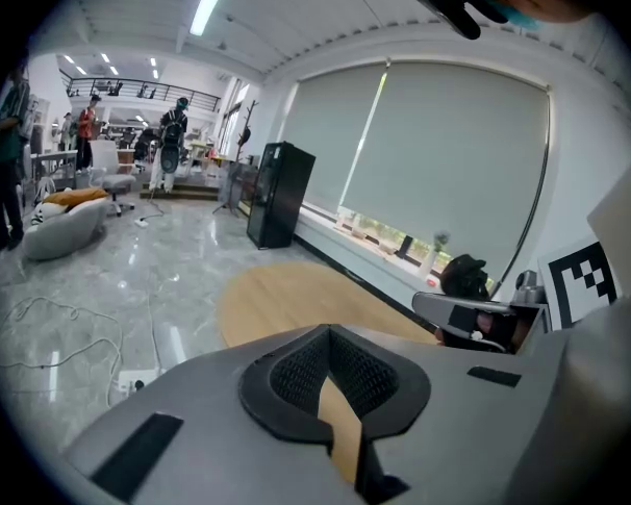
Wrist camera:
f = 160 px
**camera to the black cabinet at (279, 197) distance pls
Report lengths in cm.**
141.1 cm

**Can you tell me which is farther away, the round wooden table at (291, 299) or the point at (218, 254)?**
the point at (218, 254)

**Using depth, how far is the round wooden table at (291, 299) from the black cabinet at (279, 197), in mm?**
1197 mm

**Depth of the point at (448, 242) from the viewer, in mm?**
1044 mm

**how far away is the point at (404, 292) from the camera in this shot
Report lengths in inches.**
46.0 in

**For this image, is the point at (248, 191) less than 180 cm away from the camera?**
no

